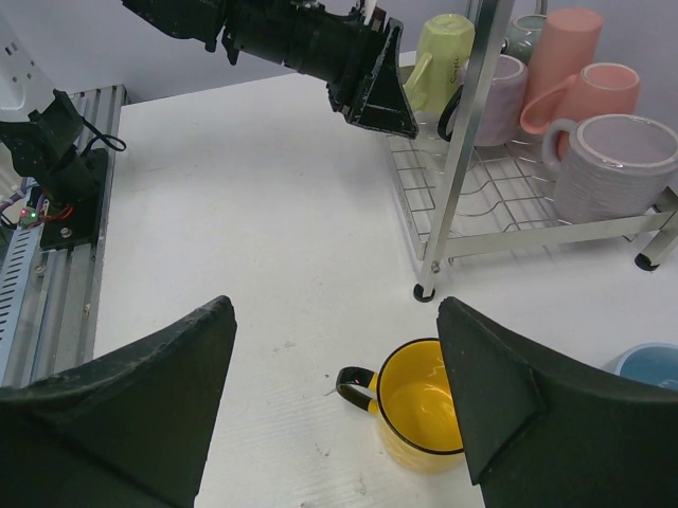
Trimming the image from the bottom edge upward, which of the ribbed lilac-grey mug at pixel 620,163 or the light blue cup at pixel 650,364 stays visible longer?
the ribbed lilac-grey mug
Turned a quarter turn clockwise, would the ribbed lilac-grey mug at pixel 620,163 sit above the yellow mug at pixel 413,406 in the picture?
no
Which way should the light blue cup be pushed to move it toward the nearest side edge of the photo, right or left?
right
For a grab at the centre of this view, which way would the grab be too far relative to the ribbed lilac-grey mug at pixel 620,163, left or right?
left
If image x increased to the left instead, would the x of the yellow mug at pixel 413,406 minus the x of the light blue cup be positive or negative?
positive
If this photo were turned upside down, which would then appear lower in it: the ribbed lilac-grey mug at pixel 620,163 or the light blue cup?
the ribbed lilac-grey mug
